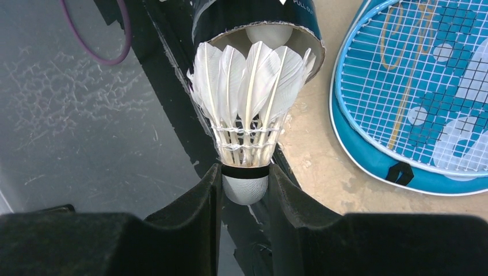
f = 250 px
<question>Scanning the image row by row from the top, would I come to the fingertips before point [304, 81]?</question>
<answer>no</answer>
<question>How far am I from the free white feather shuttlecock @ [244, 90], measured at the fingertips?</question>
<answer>0.052 m</answer>
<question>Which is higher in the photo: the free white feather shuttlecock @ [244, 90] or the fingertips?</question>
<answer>the free white feather shuttlecock @ [244, 90]</answer>
